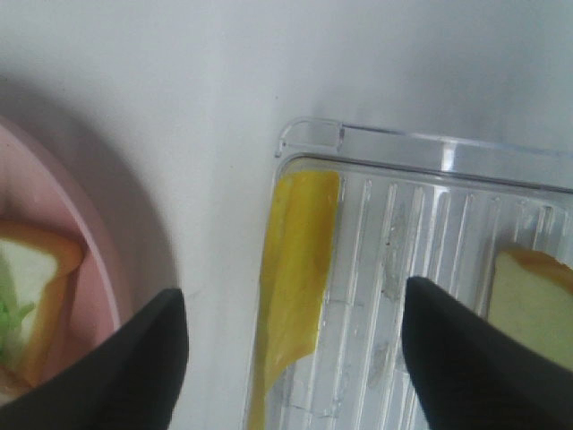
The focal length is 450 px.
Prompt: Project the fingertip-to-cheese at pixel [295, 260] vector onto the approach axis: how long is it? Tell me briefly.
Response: Approximately 6.3 centimeters.

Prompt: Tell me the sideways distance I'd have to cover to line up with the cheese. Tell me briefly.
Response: Roughly 0.5 centimeters to the right.

